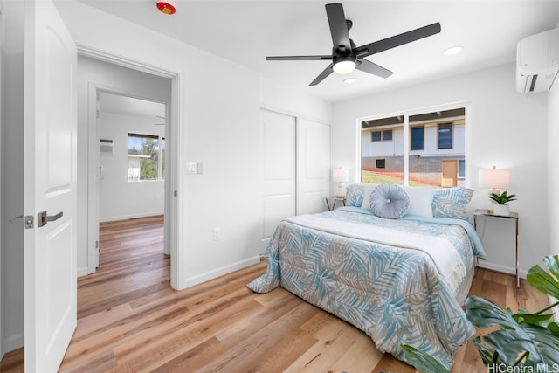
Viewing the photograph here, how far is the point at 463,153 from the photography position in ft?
10.9

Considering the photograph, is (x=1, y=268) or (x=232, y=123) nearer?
(x=1, y=268)

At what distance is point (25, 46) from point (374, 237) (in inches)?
93.6

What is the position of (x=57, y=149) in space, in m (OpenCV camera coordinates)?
(-1.29, -0.21, 1.44)

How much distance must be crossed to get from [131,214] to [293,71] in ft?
17.3

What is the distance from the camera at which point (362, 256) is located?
6.15 ft

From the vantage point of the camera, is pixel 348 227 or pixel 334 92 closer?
pixel 348 227

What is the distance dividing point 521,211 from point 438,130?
4.59 ft

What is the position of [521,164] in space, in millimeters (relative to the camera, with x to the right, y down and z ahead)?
(2738, -247, 2807)

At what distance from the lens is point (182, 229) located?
98.3 inches

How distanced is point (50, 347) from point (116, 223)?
4886mm

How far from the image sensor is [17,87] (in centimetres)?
161

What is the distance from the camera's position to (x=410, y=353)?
63cm

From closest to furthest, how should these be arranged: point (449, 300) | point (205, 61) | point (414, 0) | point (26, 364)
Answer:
point (26, 364) → point (449, 300) → point (414, 0) → point (205, 61)

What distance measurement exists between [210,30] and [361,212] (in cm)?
260

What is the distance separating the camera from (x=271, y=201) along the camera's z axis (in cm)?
360

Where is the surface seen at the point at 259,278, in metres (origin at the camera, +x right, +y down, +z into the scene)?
(-0.20, 0.94, 2.55)

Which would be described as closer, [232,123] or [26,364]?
[26,364]

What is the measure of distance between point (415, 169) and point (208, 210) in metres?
3.08

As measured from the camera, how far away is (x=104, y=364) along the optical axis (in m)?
1.53

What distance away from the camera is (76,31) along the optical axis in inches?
74.8

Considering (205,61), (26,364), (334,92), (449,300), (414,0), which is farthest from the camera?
(334,92)

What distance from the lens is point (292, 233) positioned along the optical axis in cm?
240
